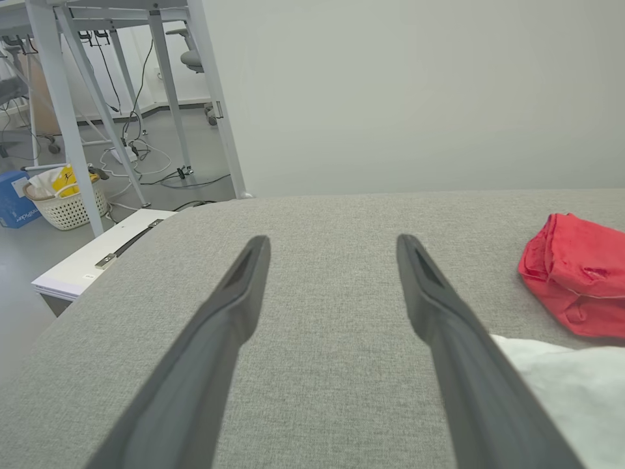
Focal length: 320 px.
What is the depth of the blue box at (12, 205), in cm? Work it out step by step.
Actual size ~ 22.0 cm
Opposite edges: (0, 174), (21, 225)
Size in the image = sqrt((21 - 0)**2 + (225 - 174)**2) = 55 px
Distance from the camera = focal length * actual size / size in the image = 320 * 22.0 / 55 = 128.0 cm
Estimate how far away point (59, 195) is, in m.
1.22
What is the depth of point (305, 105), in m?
0.63
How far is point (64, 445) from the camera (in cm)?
20.1
